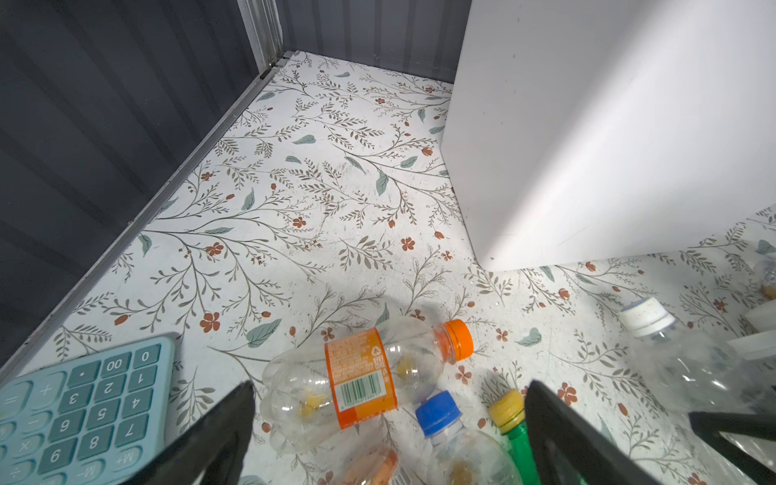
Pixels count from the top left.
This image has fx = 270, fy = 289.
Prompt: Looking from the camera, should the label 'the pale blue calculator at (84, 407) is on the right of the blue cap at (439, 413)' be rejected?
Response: yes

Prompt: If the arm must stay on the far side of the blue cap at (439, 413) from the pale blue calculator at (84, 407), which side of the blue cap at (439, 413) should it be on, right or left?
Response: right

